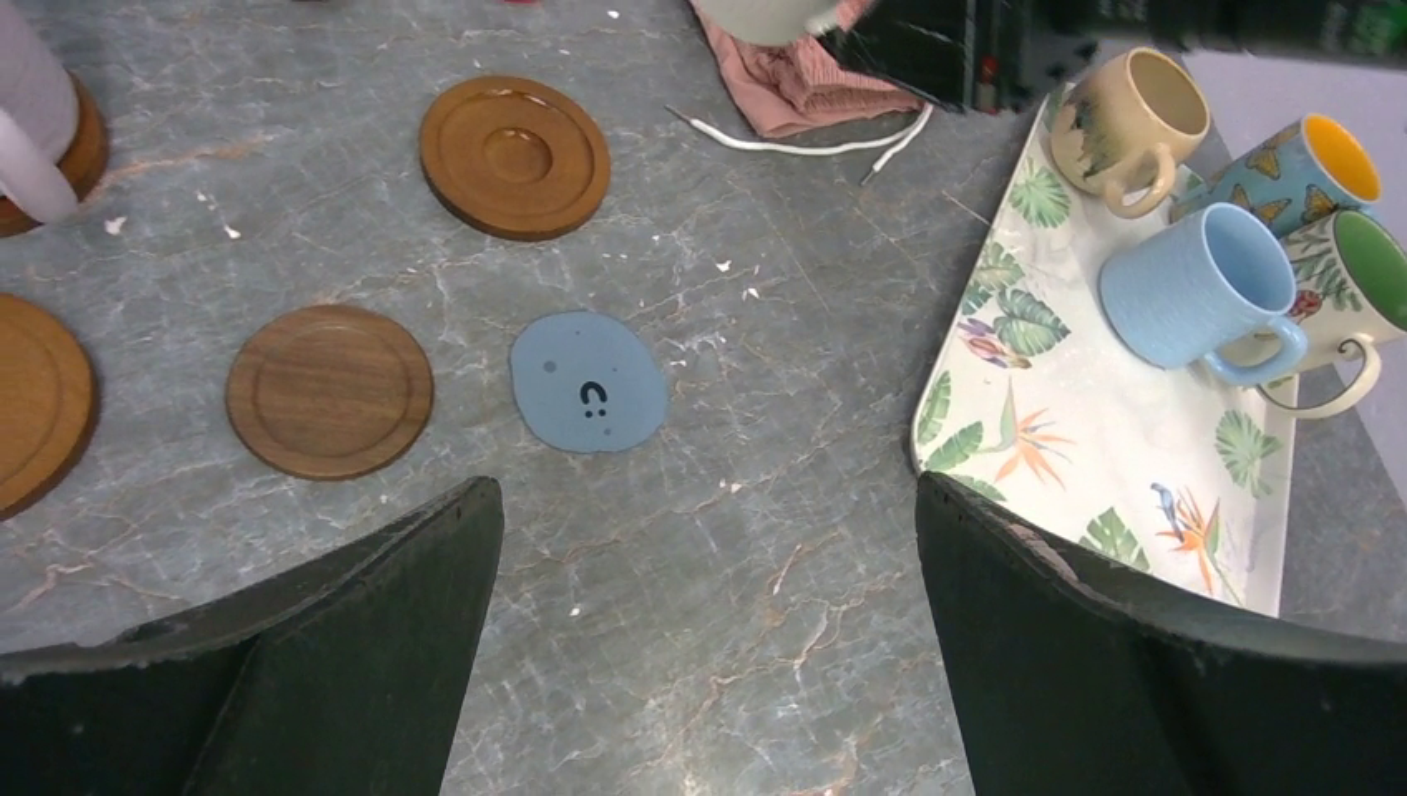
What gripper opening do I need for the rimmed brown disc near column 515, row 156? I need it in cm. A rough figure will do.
About 11cm.

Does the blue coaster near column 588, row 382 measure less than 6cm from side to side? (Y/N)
N.

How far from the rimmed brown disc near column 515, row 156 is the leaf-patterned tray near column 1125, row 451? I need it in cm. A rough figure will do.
About 46cm.

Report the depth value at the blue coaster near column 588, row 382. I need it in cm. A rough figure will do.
About 39cm.

